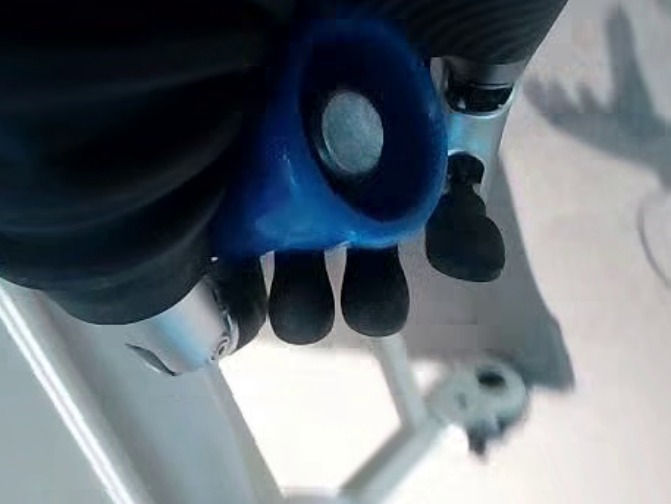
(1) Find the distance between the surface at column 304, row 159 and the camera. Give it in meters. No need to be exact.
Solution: roughly 0.07 m
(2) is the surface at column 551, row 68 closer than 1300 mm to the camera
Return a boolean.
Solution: true
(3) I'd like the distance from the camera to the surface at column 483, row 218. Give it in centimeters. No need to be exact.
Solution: roughly 13 cm
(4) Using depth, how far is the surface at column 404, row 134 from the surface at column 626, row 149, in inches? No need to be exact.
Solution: roughly 20 in
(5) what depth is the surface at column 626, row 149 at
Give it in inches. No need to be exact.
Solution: roughly 19 in
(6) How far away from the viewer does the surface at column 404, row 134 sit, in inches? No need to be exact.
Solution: roughly 3 in
